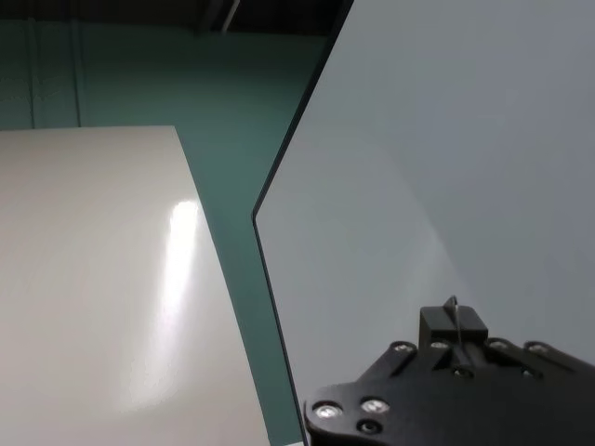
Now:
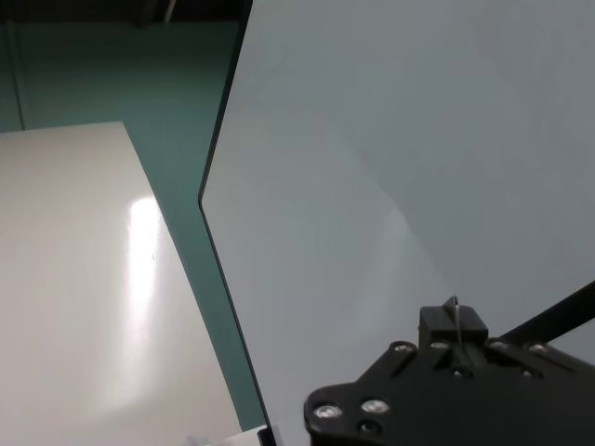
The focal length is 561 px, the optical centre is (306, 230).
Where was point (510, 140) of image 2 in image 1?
out of view
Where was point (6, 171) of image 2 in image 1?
[62, 166]
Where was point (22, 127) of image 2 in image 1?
[78, 124]
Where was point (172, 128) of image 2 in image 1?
[220, 136]
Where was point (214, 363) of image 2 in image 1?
[245, 374]
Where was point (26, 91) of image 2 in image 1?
[85, 89]
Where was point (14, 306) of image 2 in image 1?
[59, 298]
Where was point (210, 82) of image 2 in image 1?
[260, 93]
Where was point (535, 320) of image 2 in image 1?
out of view
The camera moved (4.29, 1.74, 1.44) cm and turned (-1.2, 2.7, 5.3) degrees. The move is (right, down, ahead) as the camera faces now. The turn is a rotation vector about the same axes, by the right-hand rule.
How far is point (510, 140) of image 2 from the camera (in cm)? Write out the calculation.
Same point in image 1: out of view, so can't triangulate
Estimated depth ≈ 32.1 cm
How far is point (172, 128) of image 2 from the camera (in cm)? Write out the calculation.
Same point in image 1: (220, 136)
Lens distortion: small
With the camera's turn undone = (220, 136) rotated by (1.2, -2.7, -5.3) degrees = (183, 133)
Disparity in x = 183 − 172 = 11 px
Pixels from centre = 183 − 306 = -123 px
Depth = (focal length × move right − pixels from centre × move ahead) / disparity = (561 × 4.29 − (-123) × 1.44) / 11 = (2406.69 − (-177.12)) / 11 = 2583.81 / 11 = 234.9 cm
